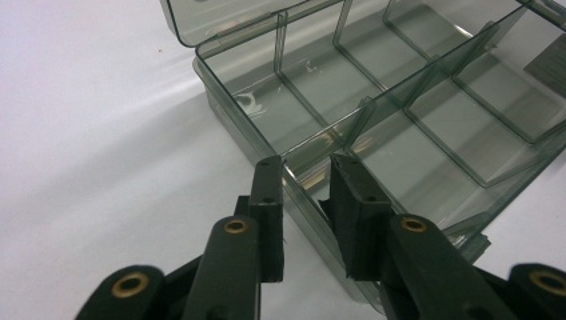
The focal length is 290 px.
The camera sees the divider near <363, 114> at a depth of 14 centimeters.
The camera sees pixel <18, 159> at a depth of 14 centimeters.
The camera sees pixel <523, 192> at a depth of 16 centimeters.
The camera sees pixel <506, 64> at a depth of 20 centimeters.
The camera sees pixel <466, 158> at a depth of 17 centimeters.
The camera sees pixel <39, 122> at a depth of 15 centimeters.
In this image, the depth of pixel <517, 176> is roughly 13 centimeters.
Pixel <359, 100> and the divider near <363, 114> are 5 centimeters apart.
